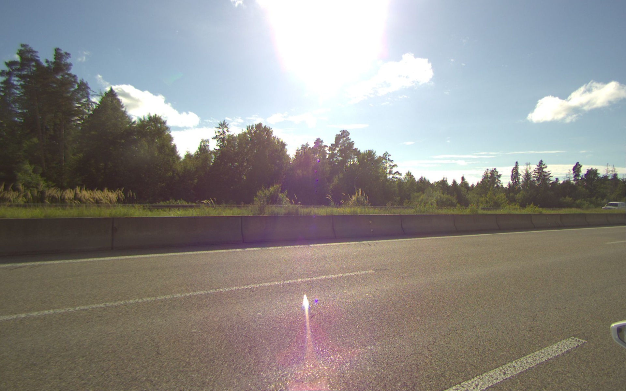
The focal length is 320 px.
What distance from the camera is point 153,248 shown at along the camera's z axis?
8.34 meters

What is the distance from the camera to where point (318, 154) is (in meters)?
63.6

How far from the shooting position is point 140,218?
8906 millimetres

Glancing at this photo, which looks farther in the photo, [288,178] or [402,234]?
[288,178]

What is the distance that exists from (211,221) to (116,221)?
97.1 inches

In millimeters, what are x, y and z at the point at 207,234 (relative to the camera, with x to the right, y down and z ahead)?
(-3258, 1061, 9712)

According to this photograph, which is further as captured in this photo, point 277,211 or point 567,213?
point 567,213

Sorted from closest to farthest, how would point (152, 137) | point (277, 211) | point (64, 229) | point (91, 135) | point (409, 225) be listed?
point (64, 229)
point (277, 211)
point (409, 225)
point (91, 135)
point (152, 137)

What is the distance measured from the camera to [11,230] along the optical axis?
7.51 m

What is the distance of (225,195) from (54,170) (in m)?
28.7

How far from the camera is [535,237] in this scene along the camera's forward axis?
12.8m

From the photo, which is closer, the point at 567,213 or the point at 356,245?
the point at 356,245

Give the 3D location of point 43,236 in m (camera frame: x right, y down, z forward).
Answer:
(-6.61, 0.91, 7.82)

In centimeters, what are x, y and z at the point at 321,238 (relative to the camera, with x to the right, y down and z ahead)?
(22, 134, 1110)

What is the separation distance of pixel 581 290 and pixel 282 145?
63503 mm

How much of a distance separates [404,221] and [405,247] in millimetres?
4631

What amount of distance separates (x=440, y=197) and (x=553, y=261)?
44150mm

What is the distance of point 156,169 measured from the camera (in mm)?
50238

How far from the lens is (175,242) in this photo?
9151 millimetres

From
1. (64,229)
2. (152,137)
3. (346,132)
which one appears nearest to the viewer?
(64,229)

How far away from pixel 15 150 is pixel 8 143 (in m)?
1.13

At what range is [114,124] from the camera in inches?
1966

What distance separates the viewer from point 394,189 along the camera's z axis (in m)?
74.4
